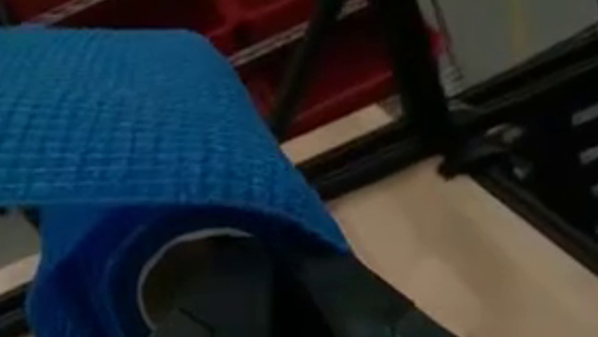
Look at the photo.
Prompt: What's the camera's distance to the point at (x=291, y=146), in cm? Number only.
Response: 83.9

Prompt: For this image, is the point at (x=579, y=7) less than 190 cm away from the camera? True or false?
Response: false

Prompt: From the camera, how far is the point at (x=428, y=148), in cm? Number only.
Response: 71.4

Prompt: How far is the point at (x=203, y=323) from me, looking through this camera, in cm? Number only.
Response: 6.9

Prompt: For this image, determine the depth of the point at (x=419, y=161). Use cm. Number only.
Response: 71.7

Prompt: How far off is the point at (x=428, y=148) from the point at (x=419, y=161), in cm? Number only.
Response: 1.5

